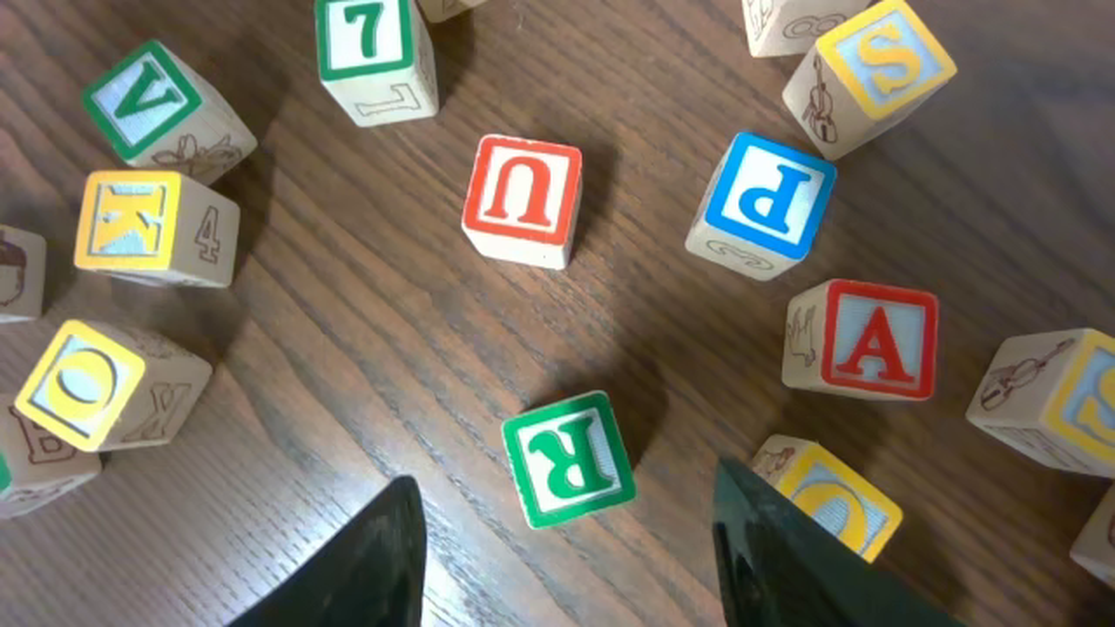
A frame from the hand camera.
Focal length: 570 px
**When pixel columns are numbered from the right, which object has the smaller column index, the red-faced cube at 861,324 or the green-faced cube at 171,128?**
The red-faced cube

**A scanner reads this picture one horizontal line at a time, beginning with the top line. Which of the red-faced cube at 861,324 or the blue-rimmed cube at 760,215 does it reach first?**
The blue-rimmed cube

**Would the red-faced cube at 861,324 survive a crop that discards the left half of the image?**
Yes

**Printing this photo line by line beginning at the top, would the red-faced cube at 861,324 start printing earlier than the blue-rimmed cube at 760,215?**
No

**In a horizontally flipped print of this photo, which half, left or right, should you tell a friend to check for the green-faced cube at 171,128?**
Right

